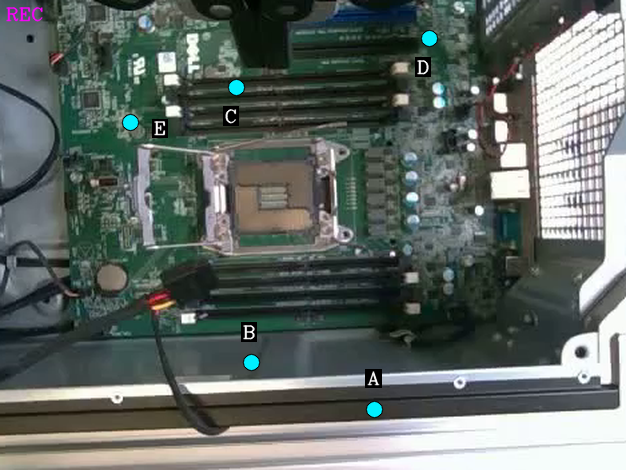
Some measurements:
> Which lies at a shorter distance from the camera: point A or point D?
Point A
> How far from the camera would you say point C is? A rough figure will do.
358 millimeters
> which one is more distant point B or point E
Point E
